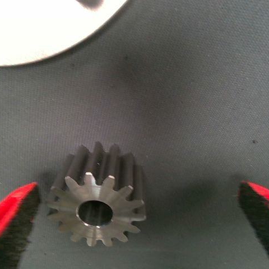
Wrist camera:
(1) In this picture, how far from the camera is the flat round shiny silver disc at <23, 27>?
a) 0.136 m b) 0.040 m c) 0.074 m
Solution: c)
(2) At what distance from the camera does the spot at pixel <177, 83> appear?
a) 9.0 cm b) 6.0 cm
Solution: a)
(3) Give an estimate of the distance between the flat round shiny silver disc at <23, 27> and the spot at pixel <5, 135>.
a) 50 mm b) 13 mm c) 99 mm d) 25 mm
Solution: a)
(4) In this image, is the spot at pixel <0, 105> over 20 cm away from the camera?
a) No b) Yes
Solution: a)
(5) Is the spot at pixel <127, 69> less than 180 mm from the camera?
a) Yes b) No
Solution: a)
